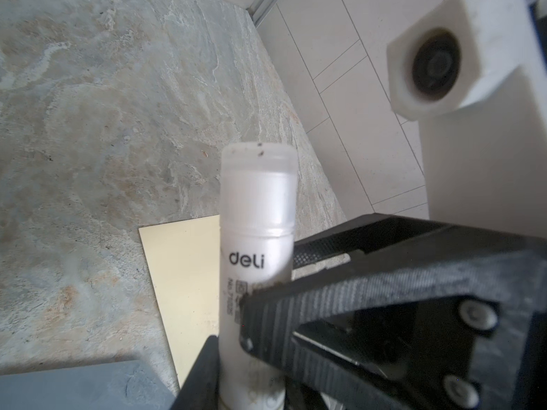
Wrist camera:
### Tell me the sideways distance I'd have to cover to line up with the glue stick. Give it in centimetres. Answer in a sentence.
Seen from the wrist camera, the glue stick is offset from the fingertips by 0.5 cm to the right.

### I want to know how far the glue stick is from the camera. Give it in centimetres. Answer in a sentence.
Looking through the camera, the glue stick is about 6.9 cm away.

